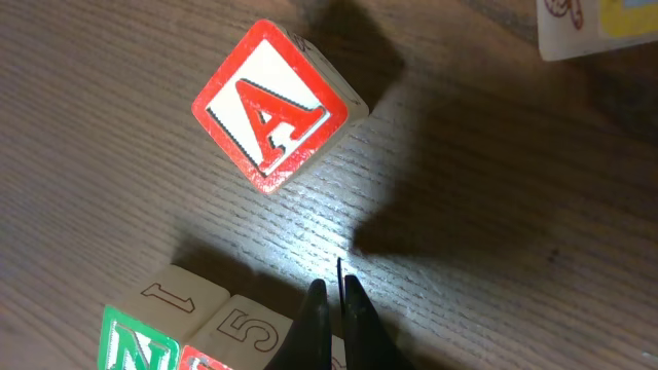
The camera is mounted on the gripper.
Prompt: I'd like the distance from the camera to the spot at (260, 80).
[1] 12.3 cm
[2] 7.6 cm
[3] 4.7 cm
Response: [2] 7.6 cm

Prompt: Of the two, the spot at (144, 217) and the spot at (582, 36), which is closest to the camera?
[1] the spot at (582, 36)
[2] the spot at (144, 217)
Response: [1] the spot at (582, 36)

Prompt: Of the two, the spot at (200, 342) and the spot at (74, 59), which one is farther back?
[1] the spot at (74, 59)
[2] the spot at (200, 342)
Response: [1] the spot at (74, 59)

Prompt: Could you work out the distance between the spot at (240, 215) and the spot at (144, 217)?
[1] 8.2 cm
[2] 4.3 cm
Response: [2] 4.3 cm

Prompt: What's the straight distance from the spot at (582, 36) over to the spot at (260, 80)?
[1] 27.0 cm
[2] 13.3 cm
[3] 3.2 cm
[4] 6.5 cm
Response: [4] 6.5 cm

Prompt: does the spot at (362, 109) sit further than 20 cm away from the lens
[1] Yes
[2] No
Response: [2] No

